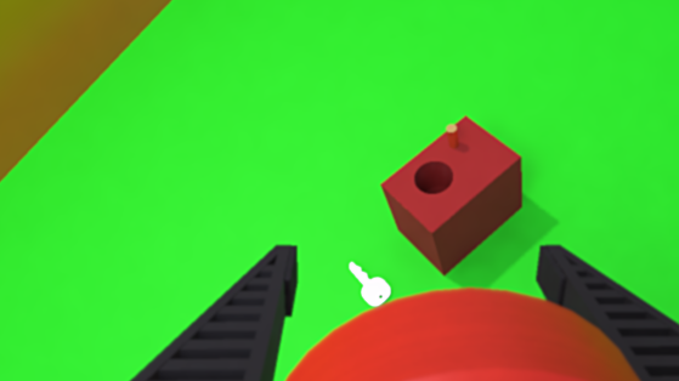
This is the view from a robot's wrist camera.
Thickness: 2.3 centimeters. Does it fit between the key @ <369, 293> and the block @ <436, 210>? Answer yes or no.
yes

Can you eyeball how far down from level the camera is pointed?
about 54°

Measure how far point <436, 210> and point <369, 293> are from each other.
about 9.3 centimeters

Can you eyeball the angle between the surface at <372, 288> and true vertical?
about 89°

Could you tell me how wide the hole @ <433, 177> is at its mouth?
about 2.7 centimeters

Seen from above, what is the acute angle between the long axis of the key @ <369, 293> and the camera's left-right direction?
about 54°

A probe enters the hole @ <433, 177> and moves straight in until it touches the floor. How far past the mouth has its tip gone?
about 3.3 centimeters

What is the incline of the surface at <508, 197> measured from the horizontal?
about 90°

